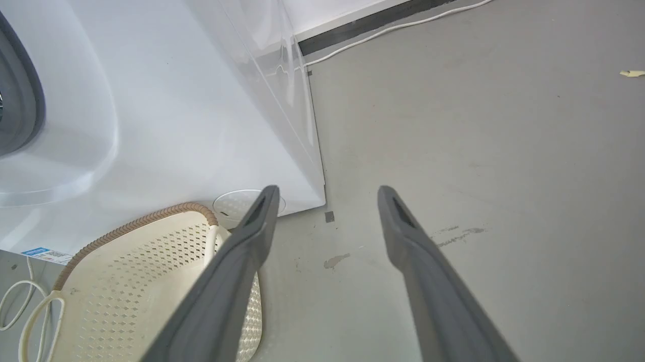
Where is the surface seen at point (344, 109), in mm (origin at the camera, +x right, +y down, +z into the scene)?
(49, -170, 583)

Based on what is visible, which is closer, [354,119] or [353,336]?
[353,336]

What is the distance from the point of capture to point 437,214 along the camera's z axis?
402mm

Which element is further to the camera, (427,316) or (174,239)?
(174,239)

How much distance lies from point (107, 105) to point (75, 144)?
0.285ft

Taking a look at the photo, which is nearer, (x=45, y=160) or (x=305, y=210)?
(x=45, y=160)

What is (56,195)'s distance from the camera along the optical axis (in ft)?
1.051

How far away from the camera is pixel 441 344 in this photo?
56mm

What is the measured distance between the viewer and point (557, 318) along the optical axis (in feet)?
0.963

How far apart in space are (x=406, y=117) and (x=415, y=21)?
335 mm

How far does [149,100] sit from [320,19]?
60.5cm

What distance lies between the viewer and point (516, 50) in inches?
20.26

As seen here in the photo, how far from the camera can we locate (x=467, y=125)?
464 mm

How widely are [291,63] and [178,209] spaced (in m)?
0.335

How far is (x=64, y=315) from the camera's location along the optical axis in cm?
34.7

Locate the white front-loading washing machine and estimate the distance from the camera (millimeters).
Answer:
(175,126), 245 millimeters

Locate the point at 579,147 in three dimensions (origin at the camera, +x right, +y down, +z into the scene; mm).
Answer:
(413, -54, 383)

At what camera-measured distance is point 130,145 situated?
0.258 metres
